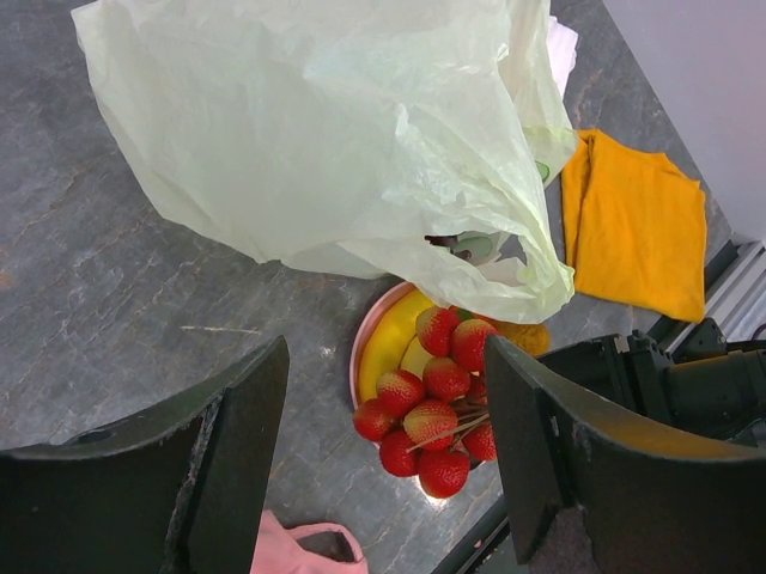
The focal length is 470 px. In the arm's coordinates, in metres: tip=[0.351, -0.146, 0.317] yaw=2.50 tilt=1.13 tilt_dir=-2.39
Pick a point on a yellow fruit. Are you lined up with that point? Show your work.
Yellow fruit: pixel (395, 331)
Spot straight below the gripper: (268, 375)
Offset right in the picture ≈ 0.112 m
Offset up in the picture ≈ 0.042 m
Picture right, in the arm's axes = (cos(yaw), sin(yaw)) = (cos(2.50), sin(2.50)) = (-0.801, 0.598)
Picture up, in the arm's axes = (-sin(yaw), cos(yaw)) = (-0.598, -0.801)
Move = offset right * picture right + offset up * picture up = 0.112 * (-0.801, 0.598) + 0.042 * (-0.598, -0.801) = (-0.115, 0.033) m
Target = tip + move = (0.351, -0.146) + (-0.115, 0.033) = (0.236, -0.113) m
Length of the move = sqrt((-0.115)^2 + 0.033^2) = 0.120 m
Lined up (within 0.02 m)? 0.120 >= 0.02, so no
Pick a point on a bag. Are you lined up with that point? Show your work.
Bag: pixel (317, 134)
Spot straight below the gripper: (268, 375)
Offset right in the picture ≈ -0.009 m (as if seen from straight overhead; perspective puts the point's pixel right of the landing spot)
Offset up in the picture ≈ 0.112 m
Picture right, in the arm's axes = (cos(yaw), sin(yaw)) = (cos(2.50), sin(2.50)) = (-0.801, 0.598)
Picture up, in the arm's axes = (-sin(yaw), cos(yaw)) = (-0.598, -0.801)
Move = offset right * picture right + offset up * picture up = -0.009 * (-0.801, 0.598) + 0.112 * (-0.598, -0.801) = (-0.060, -0.095) m
Target = tip + move = (0.351, -0.146) + (-0.060, -0.095) = (0.291, -0.241) m
Length of the move = sqrt((-0.060)^2 + (-0.095)^2) = 0.112 m
Lined up (within 0.02 m)? 0.112 >= 0.02, so no
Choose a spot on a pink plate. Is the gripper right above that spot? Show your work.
Pink plate: pixel (395, 293)
Spot straight below the gripper: (268, 375)
Offset right in the picture ≈ 0.117 m
Offset up in the picture ≈ 0.081 m
Picture right, in the arm's axes = (cos(yaw), sin(yaw)) = (cos(2.50), sin(2.50)) = (-0.801, 0.598)
Picture up, in the arm's axes = (-sin(yaw), cos(yaw)) = (-0.598, -0.801)
Move = offset right * picture right + offset up * picture up = 0.117 * (-0.801, 0.598) + 0.081 * (-0.598, -0.801) = (-0.142, 0.005) m
Target = tip + move = (0.351, -0.146) + (-0.142, 0.005) = (0.209, -0.141) m
Length of the move = sqrt((-0.142)^2 + 0.005^2) = 0.142 m
Lined up (within 0.02 m)? 0.142 >= 0.02, so no
